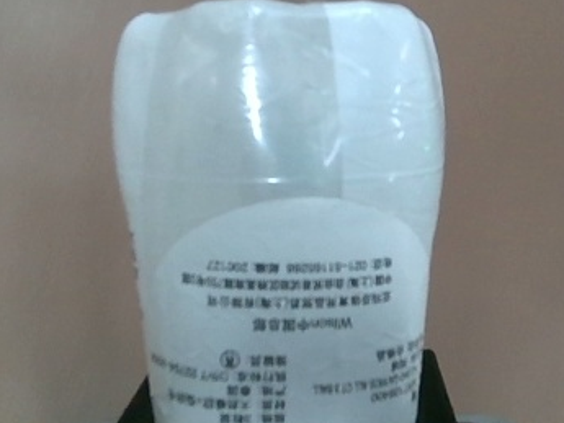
Which sits in front relative to the camera, the spot at pixel (190, 177) or the spot at pixel (61, 120)?
Answer: the spot at pixel (190, 177)
For the spot at pixel (332, 134) and the spot at pixel (438, 231), whose distance to the camera is larger?
Answer: the spot at pixel (438, 231)
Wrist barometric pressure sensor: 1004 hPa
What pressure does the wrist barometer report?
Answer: The wrist barometer reports 1004 hPa.
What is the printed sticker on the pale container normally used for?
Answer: Giving product information
Along the viewing direction, how far away is the can @ (280, 180)?
Answer: 0.116 metres
If you stretched a string from the spot at pixel (190, 177) straight to the can @ (280, 180), how long would it be?
Answer: 0.017 metres
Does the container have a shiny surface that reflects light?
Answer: Yes, it does
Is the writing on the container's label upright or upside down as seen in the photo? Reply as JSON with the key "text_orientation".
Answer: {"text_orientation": "upside down"}
